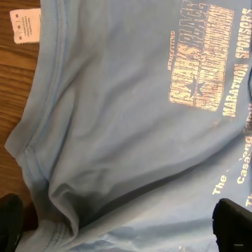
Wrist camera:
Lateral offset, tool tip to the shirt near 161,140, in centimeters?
4.0 centimeters to the right, roughly.
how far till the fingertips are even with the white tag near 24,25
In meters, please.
It's 0.132 meters.
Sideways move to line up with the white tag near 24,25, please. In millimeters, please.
About 77 millimeters to the left.
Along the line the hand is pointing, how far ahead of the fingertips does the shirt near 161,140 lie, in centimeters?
Approximately 11.6 centimeters.
